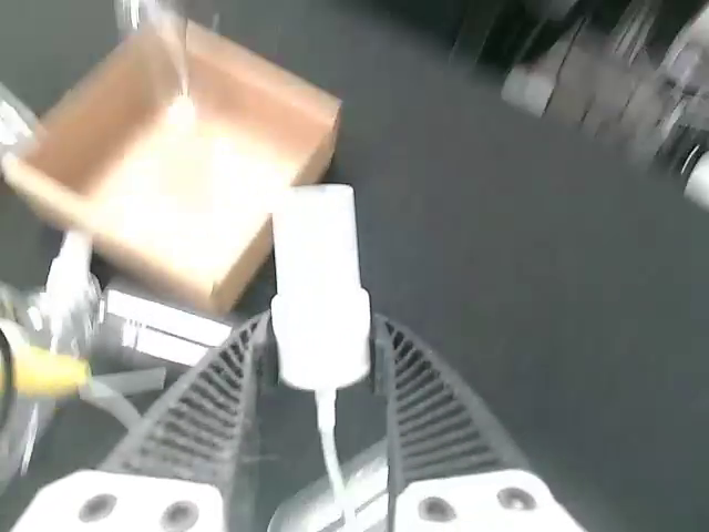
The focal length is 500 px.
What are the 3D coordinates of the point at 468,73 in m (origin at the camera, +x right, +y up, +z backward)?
(0.091, 0.168, -0.436)

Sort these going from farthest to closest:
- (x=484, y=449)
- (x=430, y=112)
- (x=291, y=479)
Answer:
(x=430, y=112) > (x=291, y=479) > (x=484, y=449)

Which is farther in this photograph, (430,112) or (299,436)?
(430,112)

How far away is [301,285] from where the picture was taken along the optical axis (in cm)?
12.2

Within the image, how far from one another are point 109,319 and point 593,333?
324 mm

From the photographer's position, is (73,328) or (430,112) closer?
(73,328)

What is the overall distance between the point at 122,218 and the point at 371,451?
234 millimetres

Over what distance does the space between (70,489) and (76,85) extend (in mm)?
424

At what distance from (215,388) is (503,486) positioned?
0.058 m

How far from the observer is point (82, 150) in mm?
344

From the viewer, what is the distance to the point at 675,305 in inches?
14.40

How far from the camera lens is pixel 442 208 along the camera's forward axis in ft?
1.244

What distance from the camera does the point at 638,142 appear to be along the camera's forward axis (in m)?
1.291

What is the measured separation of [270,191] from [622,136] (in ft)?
3.983

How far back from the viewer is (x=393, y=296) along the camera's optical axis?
346 mm

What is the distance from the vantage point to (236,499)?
8.2cm

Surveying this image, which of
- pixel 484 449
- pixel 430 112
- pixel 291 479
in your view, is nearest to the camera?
pixel 484 449

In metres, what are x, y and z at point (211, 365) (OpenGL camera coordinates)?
(-0.033, -0.021, -0.109)

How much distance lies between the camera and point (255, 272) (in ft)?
1.123

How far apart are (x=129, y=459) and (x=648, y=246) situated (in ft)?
1.305

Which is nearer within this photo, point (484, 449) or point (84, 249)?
point (484, 449)

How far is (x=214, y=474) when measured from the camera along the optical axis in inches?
3.21

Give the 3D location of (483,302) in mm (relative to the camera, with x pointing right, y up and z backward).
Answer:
(85, -25, -352)
